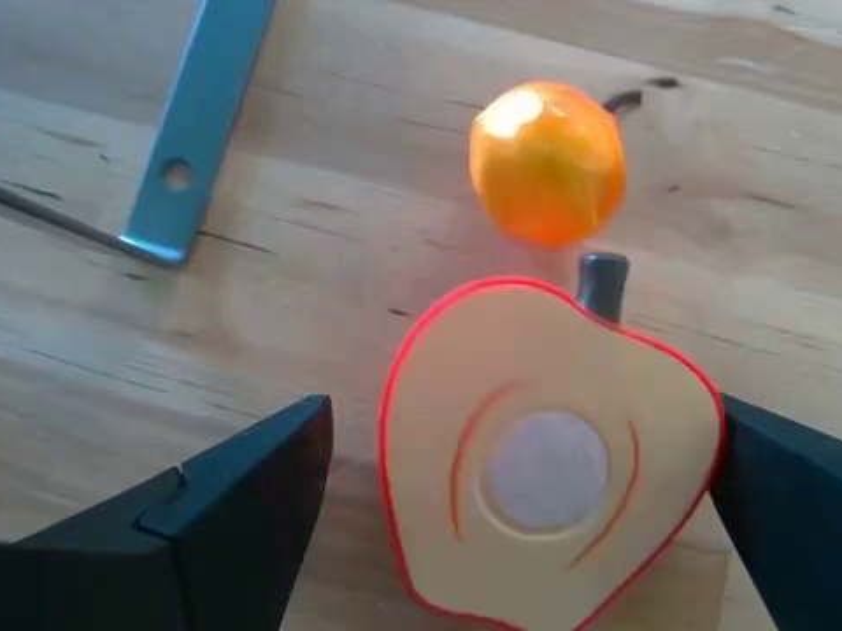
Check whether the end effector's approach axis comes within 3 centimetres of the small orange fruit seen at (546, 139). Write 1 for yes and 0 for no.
0
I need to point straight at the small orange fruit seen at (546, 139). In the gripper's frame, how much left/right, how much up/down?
0.003 metres right; 0.050 metres up
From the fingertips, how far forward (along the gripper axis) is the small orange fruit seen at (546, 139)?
About 0.009 metres
